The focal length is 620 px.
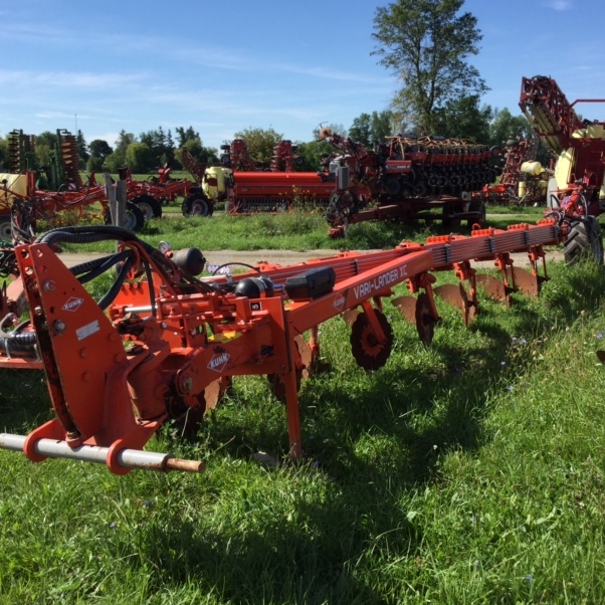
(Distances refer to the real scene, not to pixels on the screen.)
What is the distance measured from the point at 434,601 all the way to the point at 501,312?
4.89m

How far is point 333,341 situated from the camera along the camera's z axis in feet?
18.5

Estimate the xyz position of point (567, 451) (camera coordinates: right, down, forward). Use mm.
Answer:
(1382, 779, 3233)

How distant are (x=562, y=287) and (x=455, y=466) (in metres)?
4.91

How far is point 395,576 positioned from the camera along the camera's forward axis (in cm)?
255

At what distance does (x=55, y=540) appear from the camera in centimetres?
286

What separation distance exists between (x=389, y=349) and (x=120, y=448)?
3114 millimetres

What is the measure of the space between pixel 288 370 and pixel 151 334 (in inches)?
34.3

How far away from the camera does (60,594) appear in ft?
8.21

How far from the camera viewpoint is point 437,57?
3306 cm

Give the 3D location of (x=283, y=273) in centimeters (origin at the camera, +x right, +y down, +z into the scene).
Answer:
(-14, -22, 474)

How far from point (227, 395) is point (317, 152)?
40.2 meters

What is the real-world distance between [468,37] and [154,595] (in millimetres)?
35369

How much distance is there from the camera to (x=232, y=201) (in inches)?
780

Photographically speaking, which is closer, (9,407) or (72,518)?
(72,518)

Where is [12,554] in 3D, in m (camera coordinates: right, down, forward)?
(-1.28, 1.11, 2.74)

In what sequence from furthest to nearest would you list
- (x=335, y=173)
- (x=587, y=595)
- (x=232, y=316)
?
(x=335, y=173) → (x=232, y=316) → (x=587, y=595)

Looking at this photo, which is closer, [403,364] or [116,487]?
[116,487]

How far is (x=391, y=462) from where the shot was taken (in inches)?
139

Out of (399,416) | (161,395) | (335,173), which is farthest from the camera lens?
(335,173)

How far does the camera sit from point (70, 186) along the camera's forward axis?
18.0m

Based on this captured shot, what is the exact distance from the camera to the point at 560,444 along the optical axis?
3276 millimetres
